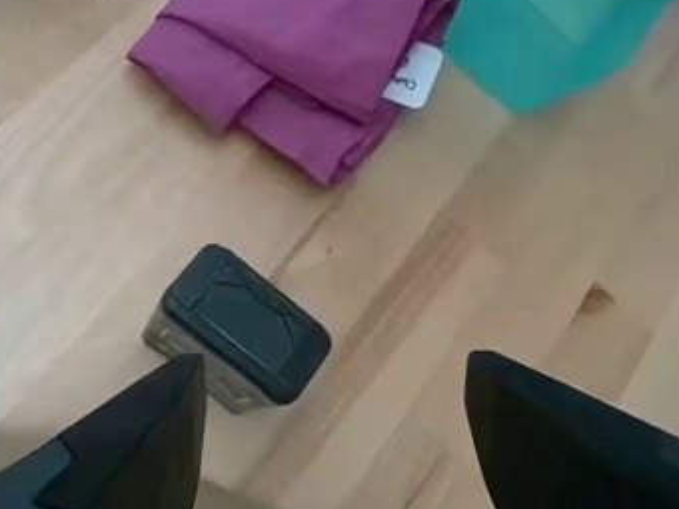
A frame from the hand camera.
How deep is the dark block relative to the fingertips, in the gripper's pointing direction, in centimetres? 10.4 cm
